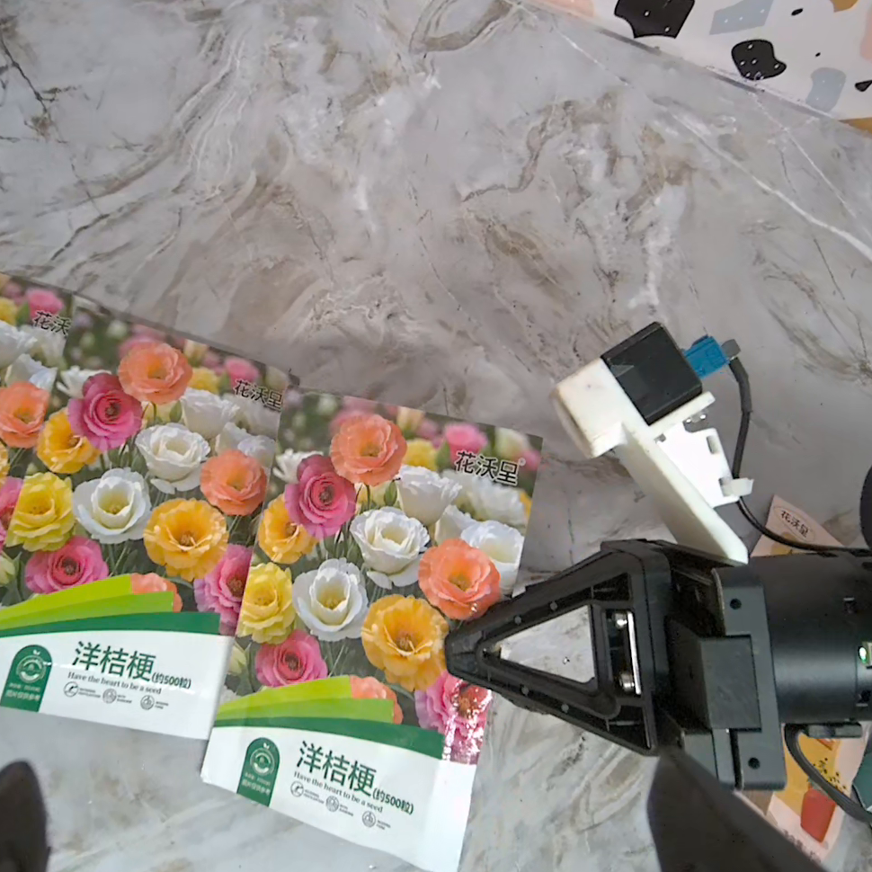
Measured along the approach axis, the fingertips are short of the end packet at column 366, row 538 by seven inches.
